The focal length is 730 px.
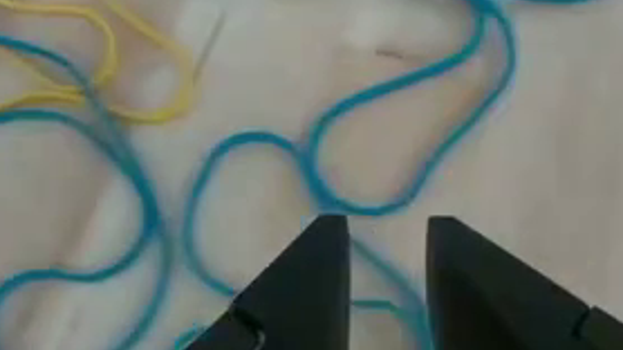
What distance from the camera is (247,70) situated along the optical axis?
198mm

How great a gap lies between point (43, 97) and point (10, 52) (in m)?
0.018

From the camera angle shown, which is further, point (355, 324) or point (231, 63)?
point (231, 63)

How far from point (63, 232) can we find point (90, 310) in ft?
0.071

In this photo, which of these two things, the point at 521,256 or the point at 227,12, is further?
the point at 227,12

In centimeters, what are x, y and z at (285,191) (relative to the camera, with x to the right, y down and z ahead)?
(-0.6, 0.4, 18.8)

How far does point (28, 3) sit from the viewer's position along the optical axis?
0.681ft

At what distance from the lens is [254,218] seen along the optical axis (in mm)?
187

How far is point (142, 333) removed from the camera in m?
0.181

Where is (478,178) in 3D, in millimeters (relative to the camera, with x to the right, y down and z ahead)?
(43, 1, 186)

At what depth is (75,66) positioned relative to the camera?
7.93 inches

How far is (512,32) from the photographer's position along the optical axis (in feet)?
0.638

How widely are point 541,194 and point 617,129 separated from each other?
27 mm

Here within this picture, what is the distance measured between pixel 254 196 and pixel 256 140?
0.015 metres

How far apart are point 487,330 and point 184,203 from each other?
0.120 meters

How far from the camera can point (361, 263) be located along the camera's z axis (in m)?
0.182

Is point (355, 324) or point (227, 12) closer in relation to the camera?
point (355, 324)

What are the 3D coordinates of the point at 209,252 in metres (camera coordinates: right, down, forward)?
(-0.025, 0.019, 0.185)

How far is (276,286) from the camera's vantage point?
0.080 metres

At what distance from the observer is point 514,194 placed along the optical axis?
184 mm

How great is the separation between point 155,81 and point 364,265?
0.075 meters
